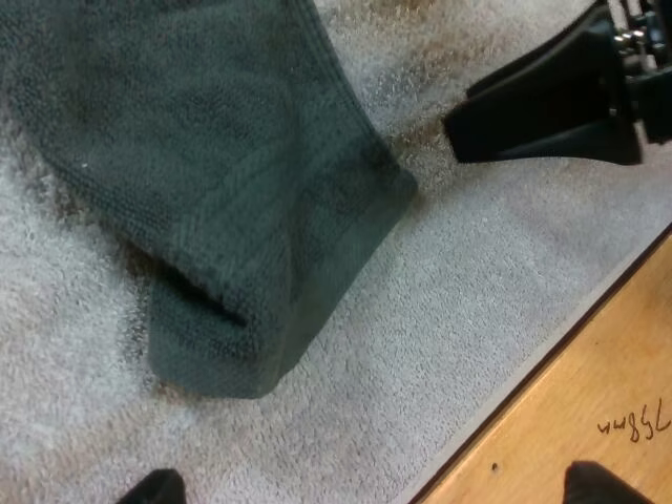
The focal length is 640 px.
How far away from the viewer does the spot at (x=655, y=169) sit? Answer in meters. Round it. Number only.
0.45
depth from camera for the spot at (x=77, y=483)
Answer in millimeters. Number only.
222
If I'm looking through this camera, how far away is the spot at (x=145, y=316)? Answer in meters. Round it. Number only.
0.25
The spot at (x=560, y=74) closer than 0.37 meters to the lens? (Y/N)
Y
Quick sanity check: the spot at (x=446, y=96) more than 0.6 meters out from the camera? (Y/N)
N
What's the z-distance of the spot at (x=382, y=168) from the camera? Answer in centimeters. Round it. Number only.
31
